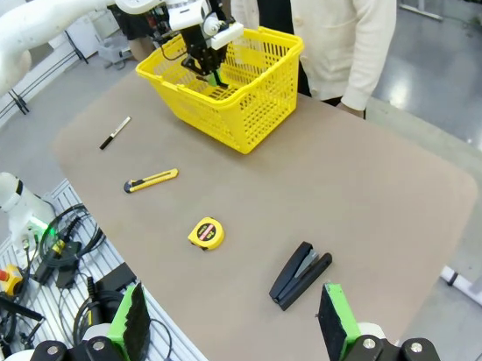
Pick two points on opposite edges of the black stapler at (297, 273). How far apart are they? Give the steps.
Physical size: about 5.3 cm
Edges: (285, 263), (309, 284)
Size in the image = sqrt((309 - 285)^2 + (284 - 263)^2) = 32 px
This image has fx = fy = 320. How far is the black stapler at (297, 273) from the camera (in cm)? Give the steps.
Depth = focal length * physical size / size in the image = 320 * 5.3 / 32 = 53.0 cm
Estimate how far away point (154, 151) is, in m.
0.819
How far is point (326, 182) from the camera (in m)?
0.620
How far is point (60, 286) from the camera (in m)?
0.815
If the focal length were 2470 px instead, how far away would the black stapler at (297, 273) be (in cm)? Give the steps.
Depth = focal length * physical size / size in the image = 2470 * 5.3 / 32 = 409.1 cm
